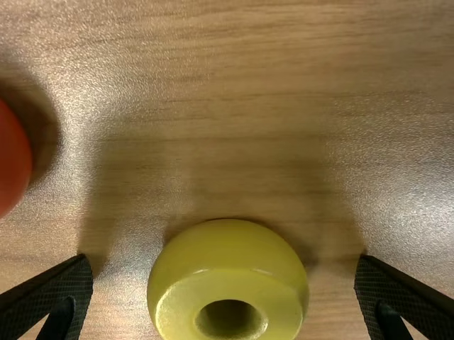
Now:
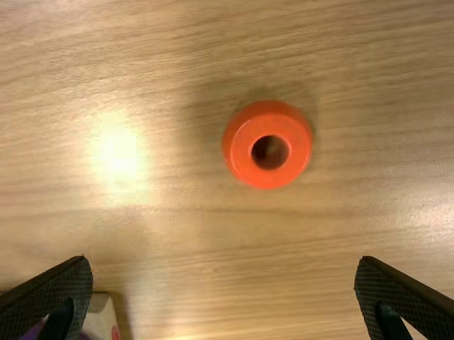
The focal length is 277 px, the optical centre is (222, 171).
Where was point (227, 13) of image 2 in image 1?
out of view
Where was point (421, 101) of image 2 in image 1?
[251, 80]
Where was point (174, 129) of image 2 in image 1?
out of view
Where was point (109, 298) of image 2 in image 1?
out of view
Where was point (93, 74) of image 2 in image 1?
out of view
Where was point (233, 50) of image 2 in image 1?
out of view
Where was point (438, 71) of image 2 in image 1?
[278, 16]
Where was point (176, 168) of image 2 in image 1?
out of view
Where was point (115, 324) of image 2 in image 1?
out of view
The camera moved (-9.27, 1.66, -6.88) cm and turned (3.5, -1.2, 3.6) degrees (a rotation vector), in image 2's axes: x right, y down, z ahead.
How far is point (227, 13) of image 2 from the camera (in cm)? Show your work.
Same point in image 1: out of view, so can't triangulate
Estimated depth: about 12.1 cm
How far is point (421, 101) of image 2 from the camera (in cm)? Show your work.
Same point in image 1: (251, 80)
Lens distortion: small
Without the rotation = (251, 80) rotated by (-3.5, 1.2, -3.6) degrees = (251, 96)
Parallax in x = 251 - 421 = -170 px
Pixels from centre = 251 - 222 = 29 px
Depth = (focal length * move right - pixels from centre * move ahead) / parallax = (277 * (-9.27) - 29 * (-6.88)) / (-170) = (-2567.79 - (-199.52)) / (-170) = -2368.27 / (-170) = 13.9 cm
